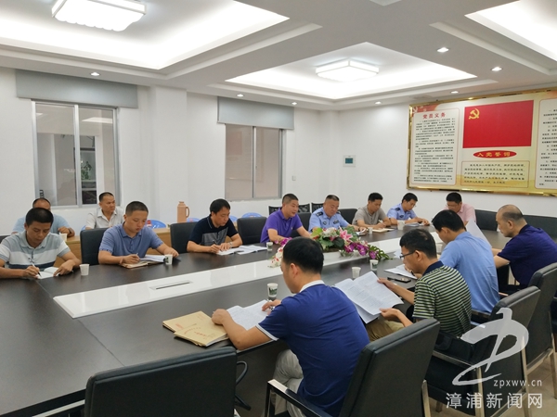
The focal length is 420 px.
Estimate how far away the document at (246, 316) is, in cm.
250.9
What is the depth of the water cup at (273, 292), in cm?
273.5
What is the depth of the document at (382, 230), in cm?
560.5
